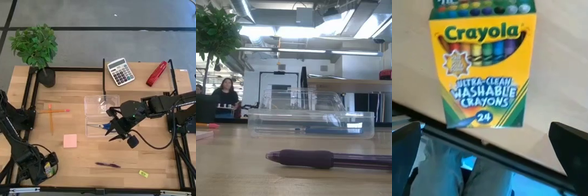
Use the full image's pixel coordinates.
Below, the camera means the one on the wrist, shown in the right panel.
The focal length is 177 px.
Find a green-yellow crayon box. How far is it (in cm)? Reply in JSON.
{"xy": [480, 65], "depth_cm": 13.5}
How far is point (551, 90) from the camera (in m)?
0.176
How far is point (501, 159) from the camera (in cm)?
23.2
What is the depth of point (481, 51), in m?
0.129
